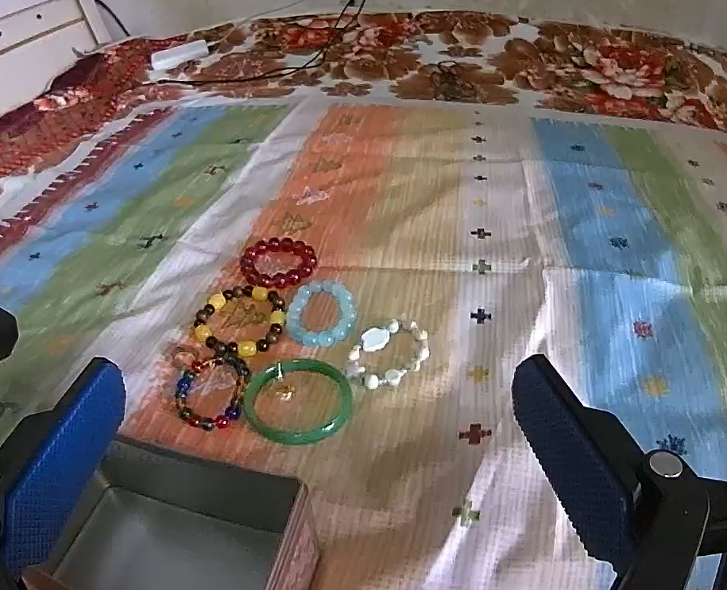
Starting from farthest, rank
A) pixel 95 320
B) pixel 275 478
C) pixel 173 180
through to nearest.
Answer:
pixel 173 180 → pixel 95 320 → pixel 275 478

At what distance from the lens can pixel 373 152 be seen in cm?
61.1

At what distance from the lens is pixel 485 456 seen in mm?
278

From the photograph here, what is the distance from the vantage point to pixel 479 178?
1.800 ft

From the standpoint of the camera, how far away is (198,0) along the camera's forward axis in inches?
41.06

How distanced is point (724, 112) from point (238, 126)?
90.6 centimetres

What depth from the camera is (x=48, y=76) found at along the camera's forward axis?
949 millimetres

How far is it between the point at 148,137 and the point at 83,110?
0.927 ft

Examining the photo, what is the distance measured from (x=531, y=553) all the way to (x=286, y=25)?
1.137 meters

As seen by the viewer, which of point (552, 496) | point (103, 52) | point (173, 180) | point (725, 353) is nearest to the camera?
point (552, 496)

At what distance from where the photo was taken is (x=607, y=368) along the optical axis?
331mm

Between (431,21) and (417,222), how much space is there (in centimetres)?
69.5

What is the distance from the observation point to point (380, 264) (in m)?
0.437

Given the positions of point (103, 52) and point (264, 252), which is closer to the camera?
point (264, 252)

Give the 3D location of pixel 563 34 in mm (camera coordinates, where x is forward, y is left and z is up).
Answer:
(853, -431, 525)

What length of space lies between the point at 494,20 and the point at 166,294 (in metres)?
0.890

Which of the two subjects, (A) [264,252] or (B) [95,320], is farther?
(A) [264,252]

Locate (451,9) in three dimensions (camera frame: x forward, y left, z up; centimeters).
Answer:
(94.7, -21.0, 63.0)

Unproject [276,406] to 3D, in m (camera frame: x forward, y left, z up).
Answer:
(0.324, 0.058, -0.076)

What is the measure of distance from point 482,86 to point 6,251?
79.2 cm

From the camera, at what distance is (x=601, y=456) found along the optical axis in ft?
0.259

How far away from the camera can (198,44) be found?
3.319ft

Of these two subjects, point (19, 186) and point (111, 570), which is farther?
point (19, 186)
